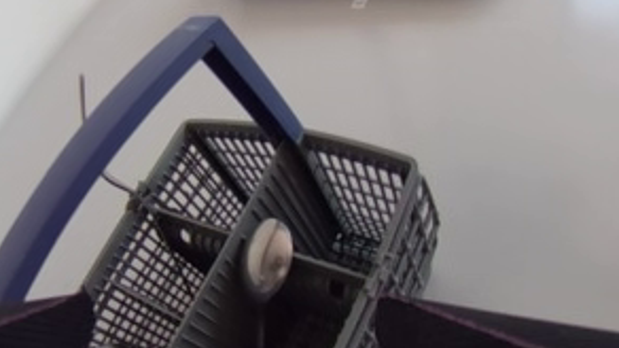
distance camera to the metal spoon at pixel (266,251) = 0.227 metres
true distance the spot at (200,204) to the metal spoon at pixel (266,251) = 0.099 metres
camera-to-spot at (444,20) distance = 0.438 metres
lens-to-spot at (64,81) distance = 0.623 metres
